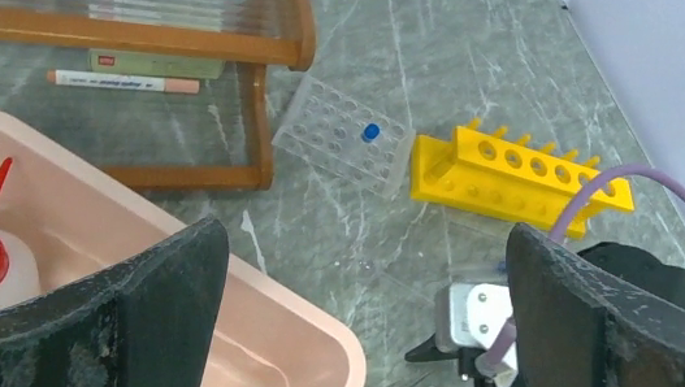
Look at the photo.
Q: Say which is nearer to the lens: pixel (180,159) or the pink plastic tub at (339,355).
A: the pink plastic tub at (339,355)
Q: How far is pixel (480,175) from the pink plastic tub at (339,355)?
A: approximately 27.9 cm
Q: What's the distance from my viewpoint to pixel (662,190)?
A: approximately 77.4 cm
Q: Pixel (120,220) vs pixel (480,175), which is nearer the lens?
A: pixel (120,220)
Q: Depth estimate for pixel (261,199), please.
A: approximately 53.9 cm
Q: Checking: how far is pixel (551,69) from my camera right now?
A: approximately 79.4 cm
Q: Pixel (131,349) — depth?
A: approximately 9.8 cm
